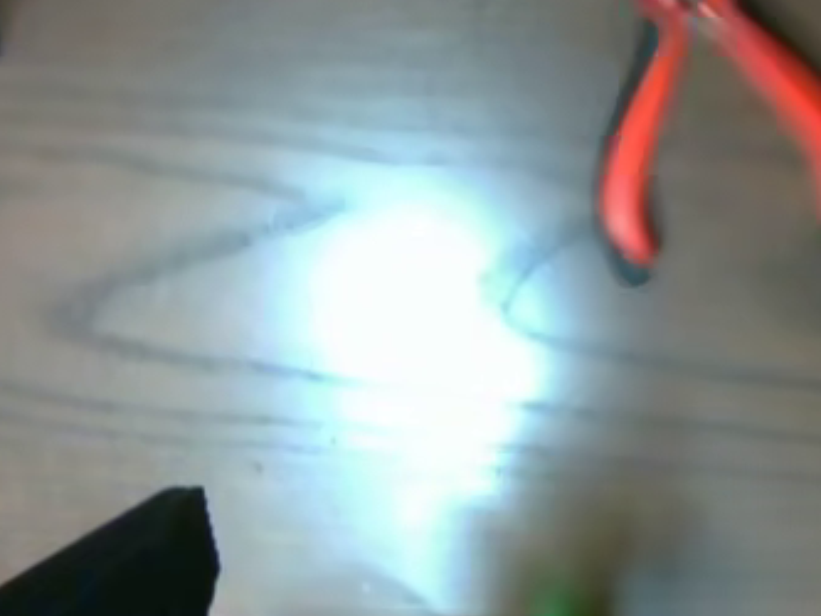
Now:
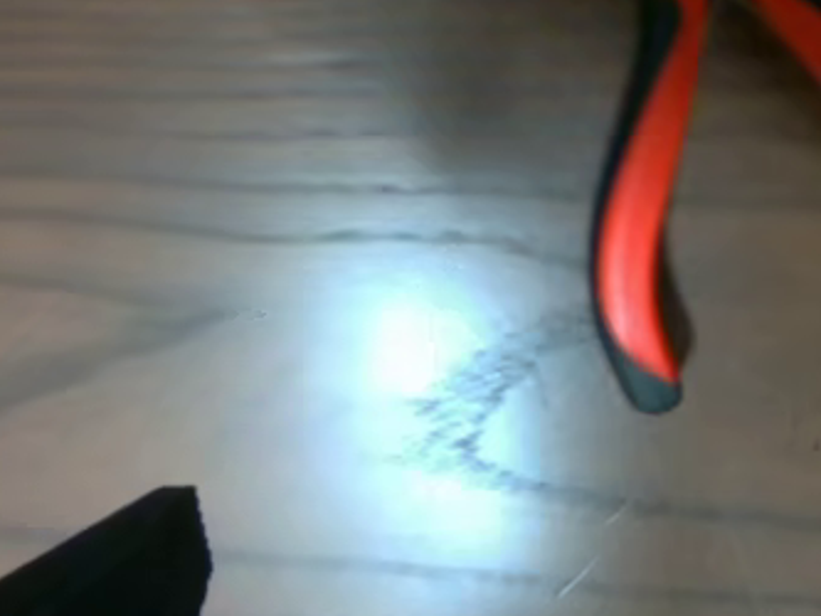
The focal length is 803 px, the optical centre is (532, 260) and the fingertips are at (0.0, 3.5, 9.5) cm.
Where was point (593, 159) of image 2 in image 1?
[602, 119]
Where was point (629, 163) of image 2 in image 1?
[626, 125]
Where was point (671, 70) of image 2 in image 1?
[657, 64]
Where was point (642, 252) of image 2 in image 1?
[632, 182]
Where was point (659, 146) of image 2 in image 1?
[646, 114]
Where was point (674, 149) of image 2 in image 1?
[656, 117]
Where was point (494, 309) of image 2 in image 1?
[527, 214]
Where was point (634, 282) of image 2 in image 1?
[627, 200]
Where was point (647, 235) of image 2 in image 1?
[636, 171]
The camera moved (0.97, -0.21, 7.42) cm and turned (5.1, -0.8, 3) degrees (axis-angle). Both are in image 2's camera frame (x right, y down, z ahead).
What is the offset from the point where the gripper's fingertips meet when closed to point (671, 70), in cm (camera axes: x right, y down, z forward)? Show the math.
Same point in image 1: (657, 64)
Lens distortion: small
Without the rotation = (657, 64) rotated by (-5.1, 0.8, -3) degrees = (658, 132)
Shift in y = 132 - 70 = 62 px
Pixels from centre = 132 - 260 = -128 px
Depth = (focal length * move down - pixels from centre * move ahead) / shift = (803 * (-0.21) - (-128) * 7.42) / 62 = (-168.63 - (-949.76)) / 62 = 781.13 / 62 = 12.6 cm
Right of the camera = (x - centre x) * depth / focal length = (671 - 532) * 12.6 / 803 = 2.2 cm
Down from the camera = (y - centre y) * depth / focal length = (70 - 260) * 12.6 / 803 = -3.0 cm
From the fingertips = (right, down, depth) - fingertips = (2.2, -3.0, 12.6) - (0.0, 3.5, 9.5) = (2.2, -6.5, 3.1) cm
Between the fingers? no
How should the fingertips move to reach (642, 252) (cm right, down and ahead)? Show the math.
Same point in image 1: (632, 182)
Lens distortion: small
Without the rotation = (632, 182) rotated by (-5.1, 0.8, -3) degrees = (641, 248)
Shift in y = 248 - 252 = -4 px, too small to triangulate
Depth by eye: about 13.6 cm
Right of the camera = (x - centre x) * depth / focal length = (642 - 532) * 13.6 / 803 = 1.9 cm
Down from the camera = (y - centre y) * depth / focal length = (252 - 260) * 13.6 / 803 = -0.1 cm
From the fingertips = (right, down, depth) - fingertips = (1.9, -0.1, 13.6) - (0.0, 3.5, 9.5) = (1.9, -3.6, 4.1) cm
Between the fingers? no
